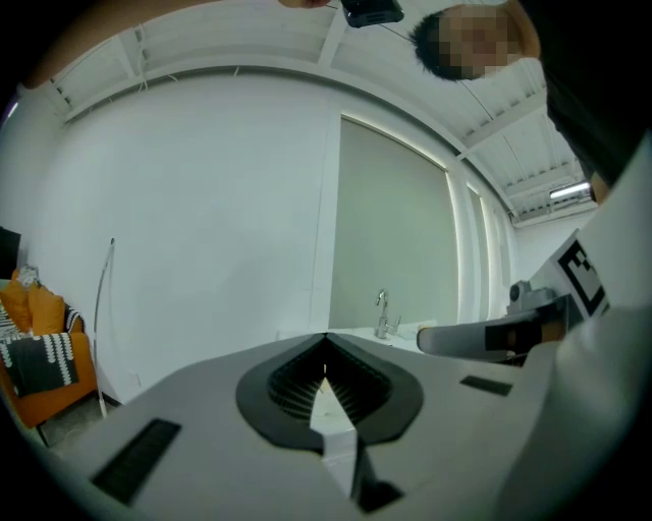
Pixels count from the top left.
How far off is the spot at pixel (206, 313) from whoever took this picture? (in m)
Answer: The camera is 0.557 meters from the spot at pixel (206, 313).
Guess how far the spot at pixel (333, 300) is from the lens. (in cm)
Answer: Looks like 92.4 centimeters.
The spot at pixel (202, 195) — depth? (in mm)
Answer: 599 millimeters.
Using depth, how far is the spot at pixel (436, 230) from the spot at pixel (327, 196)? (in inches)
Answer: About 45.7 inches apart.
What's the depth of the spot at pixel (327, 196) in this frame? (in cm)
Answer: About 78.1 centimeters.
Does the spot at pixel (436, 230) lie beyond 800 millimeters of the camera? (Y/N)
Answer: Y
